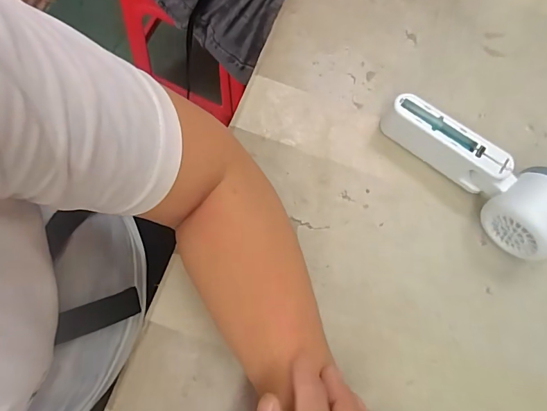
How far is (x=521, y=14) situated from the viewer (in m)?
0.393

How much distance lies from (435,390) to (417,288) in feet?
0.256

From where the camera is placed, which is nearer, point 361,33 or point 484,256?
point 484,256

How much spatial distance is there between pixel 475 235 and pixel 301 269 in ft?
0.568

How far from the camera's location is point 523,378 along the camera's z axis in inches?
12.26

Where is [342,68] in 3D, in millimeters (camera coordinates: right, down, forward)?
(64, -127, 366)

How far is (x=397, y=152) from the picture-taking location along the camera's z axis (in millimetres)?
347

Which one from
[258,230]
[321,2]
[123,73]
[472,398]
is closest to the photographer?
[123,73]

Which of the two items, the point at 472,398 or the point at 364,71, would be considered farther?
the point at 364,71

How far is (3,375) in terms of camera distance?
20.6 cm

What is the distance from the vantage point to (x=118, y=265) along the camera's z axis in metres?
0.381

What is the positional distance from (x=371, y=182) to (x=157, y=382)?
23.3 centimetres

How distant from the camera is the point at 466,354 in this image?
1.035 ft

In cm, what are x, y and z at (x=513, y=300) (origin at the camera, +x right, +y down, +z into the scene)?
(19.7, 7.8, 32.8)

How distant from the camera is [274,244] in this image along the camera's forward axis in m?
0.253

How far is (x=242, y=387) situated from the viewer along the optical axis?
0.978 feet

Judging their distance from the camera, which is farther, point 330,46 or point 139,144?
point 330,46

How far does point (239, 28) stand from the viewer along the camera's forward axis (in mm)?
578

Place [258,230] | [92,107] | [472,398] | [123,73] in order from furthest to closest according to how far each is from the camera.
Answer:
[472,398]
[258,230]
[123,73]
[92,107]

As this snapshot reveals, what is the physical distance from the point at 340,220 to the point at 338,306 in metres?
0.070

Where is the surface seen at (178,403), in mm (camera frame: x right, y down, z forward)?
(-70, 145, 287)

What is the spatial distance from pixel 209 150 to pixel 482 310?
0.832 ft
